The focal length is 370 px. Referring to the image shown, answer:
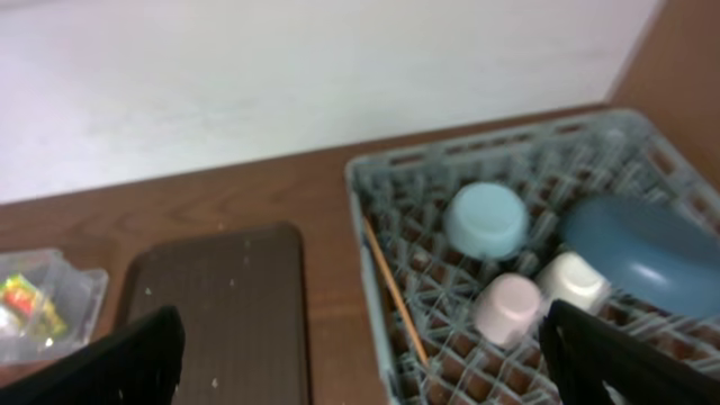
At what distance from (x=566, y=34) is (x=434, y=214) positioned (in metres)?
0.378

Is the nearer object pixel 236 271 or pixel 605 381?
pixel 605 381

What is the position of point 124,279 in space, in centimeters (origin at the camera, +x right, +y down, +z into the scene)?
(-40.2, 13.6, 62.6)

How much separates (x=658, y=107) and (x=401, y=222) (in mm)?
474

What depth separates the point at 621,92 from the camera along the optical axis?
2.251 feet

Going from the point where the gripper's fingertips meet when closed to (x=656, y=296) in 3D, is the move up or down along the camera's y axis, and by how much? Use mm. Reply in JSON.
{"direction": "down", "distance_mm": 71}

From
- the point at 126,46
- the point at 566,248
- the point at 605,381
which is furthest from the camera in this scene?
the point at 126,46

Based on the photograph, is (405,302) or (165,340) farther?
(405,302)

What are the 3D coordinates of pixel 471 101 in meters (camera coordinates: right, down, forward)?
(0.223, -0.192, 0.705)

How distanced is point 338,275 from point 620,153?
0.531 meters

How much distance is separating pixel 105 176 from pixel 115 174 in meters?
0.020

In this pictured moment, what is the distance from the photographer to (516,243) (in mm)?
514

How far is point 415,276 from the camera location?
0.561 metres

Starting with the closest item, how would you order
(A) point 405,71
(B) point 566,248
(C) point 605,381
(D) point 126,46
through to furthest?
1. (C) point 605,381
2. (B) point 566,248
3. (D) point 126,46
4. (A) point 405,71

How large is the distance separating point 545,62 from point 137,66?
0.686 m

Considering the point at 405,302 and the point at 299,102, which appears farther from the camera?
the point at 299,102

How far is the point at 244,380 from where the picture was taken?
20.11 inches

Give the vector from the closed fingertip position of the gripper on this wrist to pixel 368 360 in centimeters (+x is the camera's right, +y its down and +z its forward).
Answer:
(1.7, 18.9, 41.7)

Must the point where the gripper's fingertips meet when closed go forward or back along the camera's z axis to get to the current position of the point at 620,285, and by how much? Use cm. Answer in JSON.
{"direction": "forward", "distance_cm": 32.0}

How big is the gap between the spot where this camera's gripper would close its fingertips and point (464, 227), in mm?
445

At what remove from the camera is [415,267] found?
58.0 centimetres

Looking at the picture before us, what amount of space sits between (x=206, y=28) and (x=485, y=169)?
1.657 feet

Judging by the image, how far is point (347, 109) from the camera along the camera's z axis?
2.235 feet

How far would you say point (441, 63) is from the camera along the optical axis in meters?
0.628

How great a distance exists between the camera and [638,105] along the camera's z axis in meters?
0.647

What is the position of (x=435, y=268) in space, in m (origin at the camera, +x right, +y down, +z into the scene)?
(0.125, 0.106, 0.574)

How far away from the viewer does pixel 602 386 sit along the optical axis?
73mm
